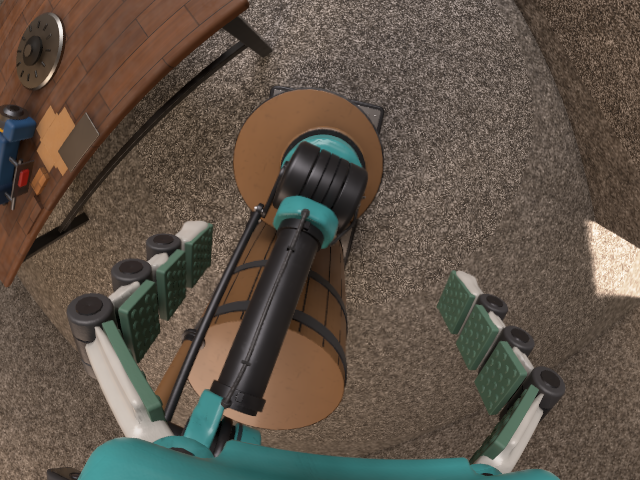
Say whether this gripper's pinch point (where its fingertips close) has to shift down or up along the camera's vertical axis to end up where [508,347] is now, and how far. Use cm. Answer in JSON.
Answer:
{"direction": "down", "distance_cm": 2.5}

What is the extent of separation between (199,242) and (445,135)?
148.0 centimetres

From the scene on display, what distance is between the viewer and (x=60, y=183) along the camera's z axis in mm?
778

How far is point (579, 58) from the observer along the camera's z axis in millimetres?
913

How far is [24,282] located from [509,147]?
3.609m

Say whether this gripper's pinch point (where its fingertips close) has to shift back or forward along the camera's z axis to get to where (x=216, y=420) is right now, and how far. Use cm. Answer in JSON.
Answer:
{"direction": "forward", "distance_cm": 16.4}

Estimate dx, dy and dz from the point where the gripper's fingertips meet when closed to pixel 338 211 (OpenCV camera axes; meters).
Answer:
(0.023, -0.058, 0.341)

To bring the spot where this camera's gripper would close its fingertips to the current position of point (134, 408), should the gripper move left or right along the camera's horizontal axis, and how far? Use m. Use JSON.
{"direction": "left", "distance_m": 0.044}

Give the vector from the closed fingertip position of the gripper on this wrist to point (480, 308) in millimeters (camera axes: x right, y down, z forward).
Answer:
(60, 15, -32)

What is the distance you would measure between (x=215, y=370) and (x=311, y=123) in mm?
586

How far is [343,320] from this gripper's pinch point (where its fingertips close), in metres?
0.636

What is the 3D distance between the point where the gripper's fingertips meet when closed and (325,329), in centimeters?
49.9

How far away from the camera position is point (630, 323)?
165.0cm

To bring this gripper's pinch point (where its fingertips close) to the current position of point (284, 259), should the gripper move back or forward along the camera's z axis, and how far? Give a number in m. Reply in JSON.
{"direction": "forward", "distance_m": 0.288}

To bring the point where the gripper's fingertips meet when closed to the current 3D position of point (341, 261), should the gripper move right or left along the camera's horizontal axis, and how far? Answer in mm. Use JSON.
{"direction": "right", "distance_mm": 64}

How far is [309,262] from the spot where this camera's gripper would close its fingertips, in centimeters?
31.1

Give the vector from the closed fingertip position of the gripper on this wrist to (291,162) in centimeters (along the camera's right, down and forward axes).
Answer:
(-4.9, -13.2, 32.5)

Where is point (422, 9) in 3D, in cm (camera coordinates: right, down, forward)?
(47.0, -105.8, 113.7)

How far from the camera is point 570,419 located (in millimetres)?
1506

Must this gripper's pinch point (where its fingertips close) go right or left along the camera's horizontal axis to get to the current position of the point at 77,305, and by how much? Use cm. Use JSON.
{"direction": "left", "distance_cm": 7.3}
